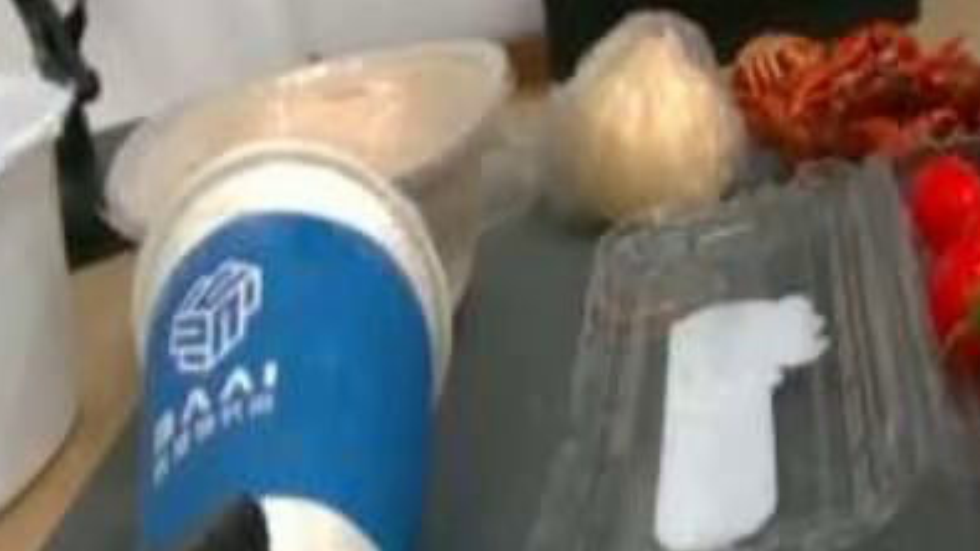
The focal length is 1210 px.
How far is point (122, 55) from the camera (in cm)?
82.9
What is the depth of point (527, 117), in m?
0.724
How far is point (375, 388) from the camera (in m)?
0.310
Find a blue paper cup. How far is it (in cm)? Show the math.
Position in the image: (291, 304)
Opposite edges: (142, 455), (430, 445)
Span in pixels = sqrt((430 - 142)**2 + (455 - 445)**2) = 288 px
Actual span ~ 7.1 cm
Distance = focal length * actual span / span in pixels = 1210 * 7.1 / 288 = 29.8 cm
